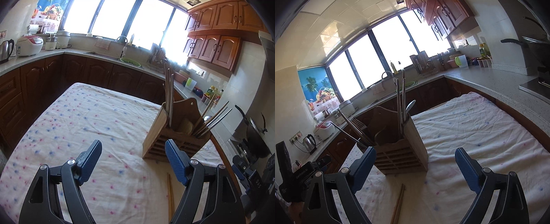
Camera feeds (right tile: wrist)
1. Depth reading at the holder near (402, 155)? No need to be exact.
23 cm
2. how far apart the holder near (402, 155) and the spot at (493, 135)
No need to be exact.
25 cm
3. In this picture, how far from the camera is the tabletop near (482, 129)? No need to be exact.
27 cm
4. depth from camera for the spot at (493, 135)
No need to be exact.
23 cm
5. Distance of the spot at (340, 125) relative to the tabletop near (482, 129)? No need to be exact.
176 cm
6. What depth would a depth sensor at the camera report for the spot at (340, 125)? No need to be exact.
139 cm
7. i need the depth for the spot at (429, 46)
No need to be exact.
169 cm
